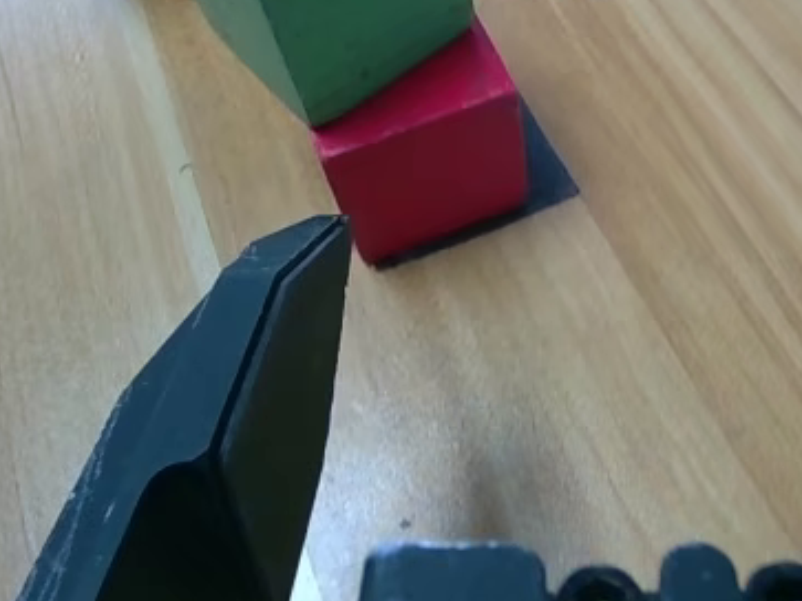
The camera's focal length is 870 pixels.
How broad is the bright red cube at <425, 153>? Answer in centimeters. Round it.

Somewhere near 4 cm.

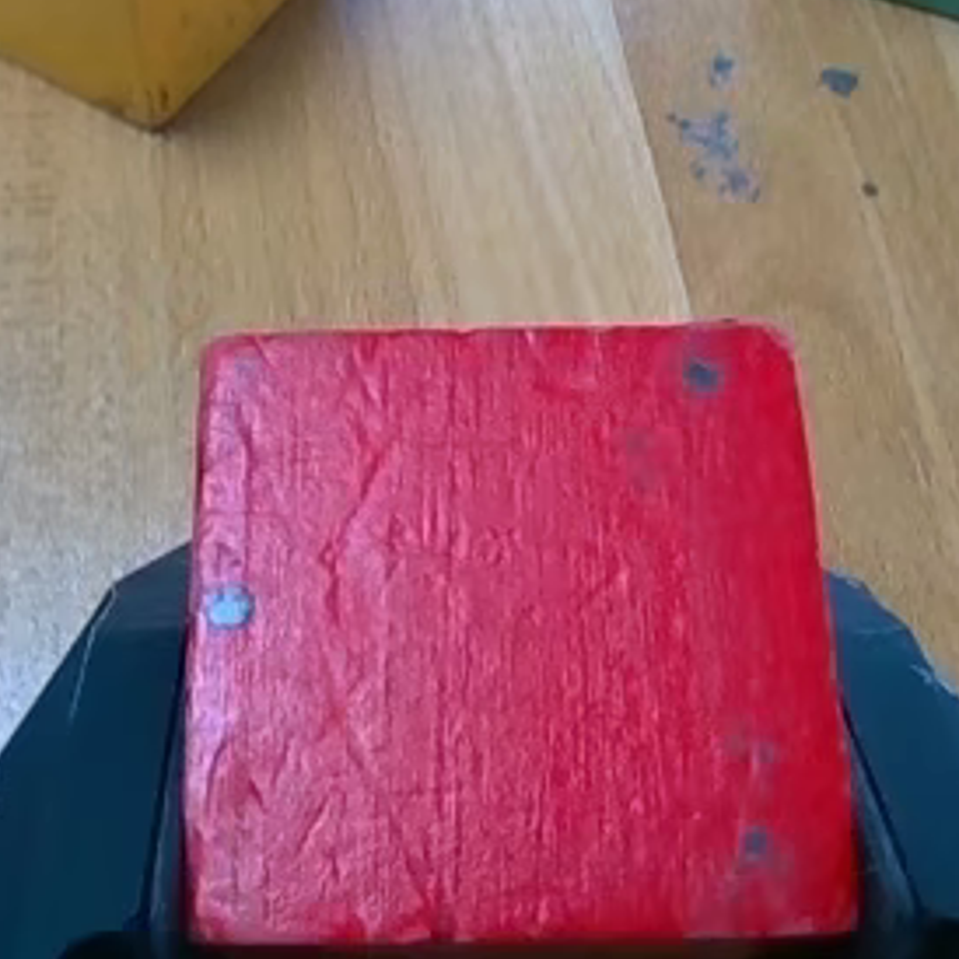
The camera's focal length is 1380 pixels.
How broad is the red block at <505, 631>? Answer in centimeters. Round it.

Somewhere near 4 cm.

